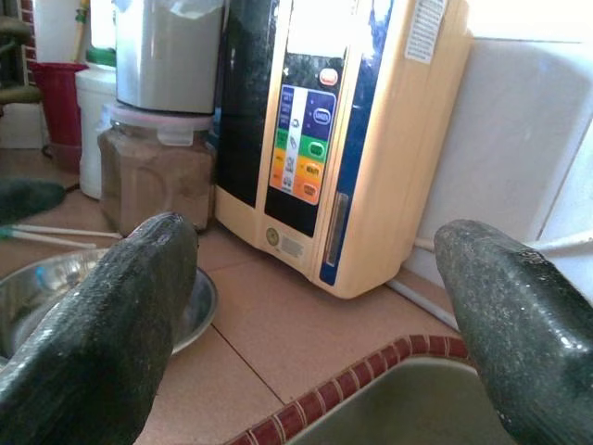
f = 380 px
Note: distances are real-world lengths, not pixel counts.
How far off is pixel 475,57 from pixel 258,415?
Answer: 40.6 centimetres
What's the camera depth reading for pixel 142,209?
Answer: 41.2 centimetres
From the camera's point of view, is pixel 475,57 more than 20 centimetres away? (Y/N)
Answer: Y
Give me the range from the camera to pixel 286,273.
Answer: 41.9 centimetres
